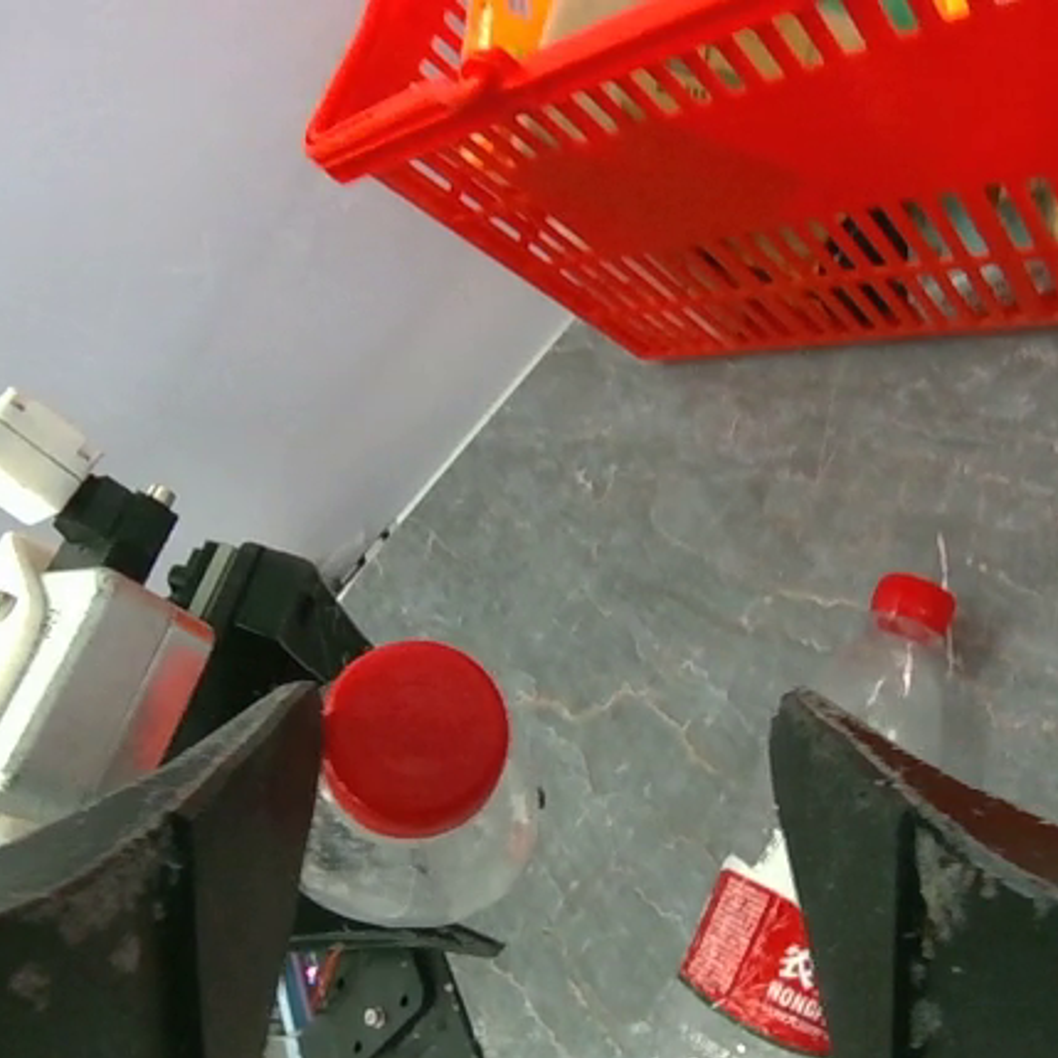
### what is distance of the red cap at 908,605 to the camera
38.1 cm.

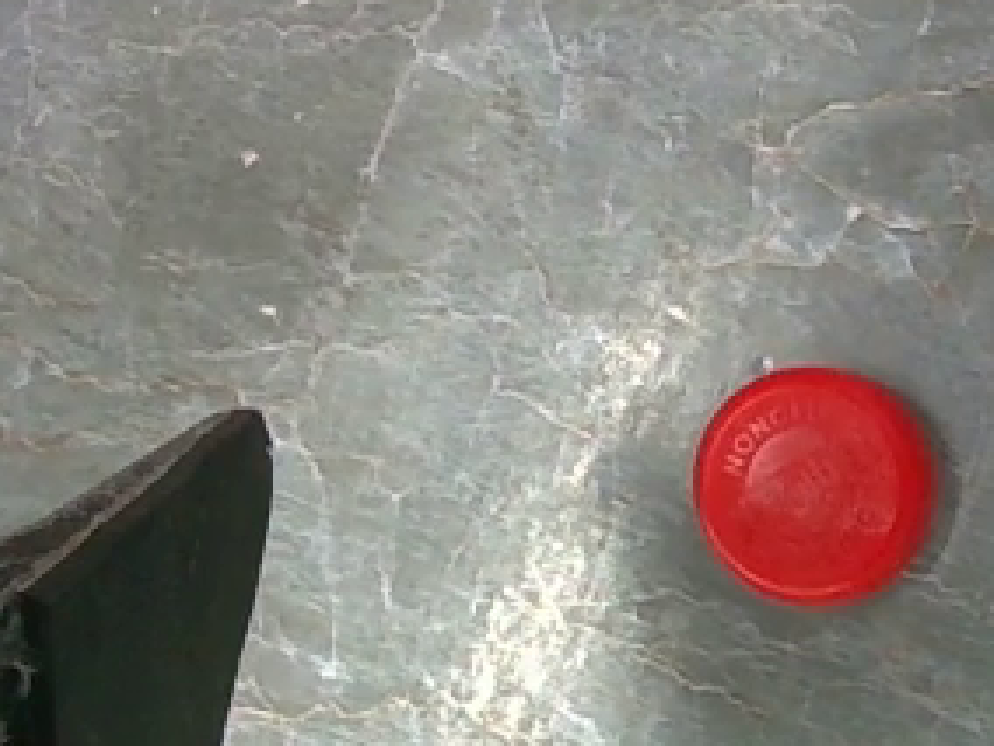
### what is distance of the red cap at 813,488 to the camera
17.9 cm.

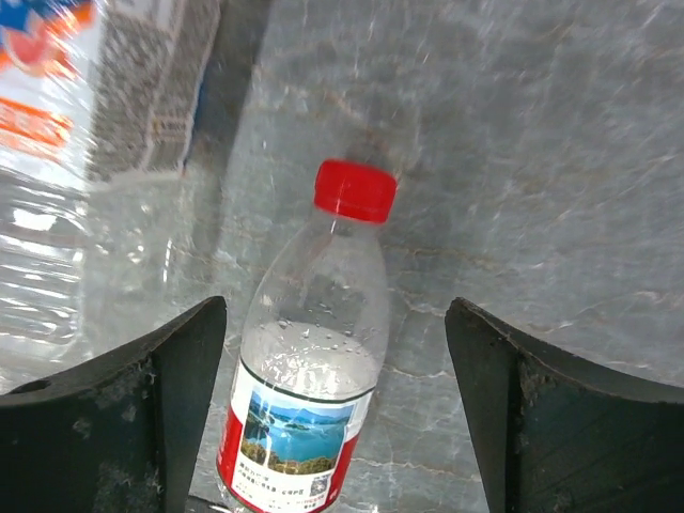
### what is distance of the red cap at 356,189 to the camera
15.6 cm.

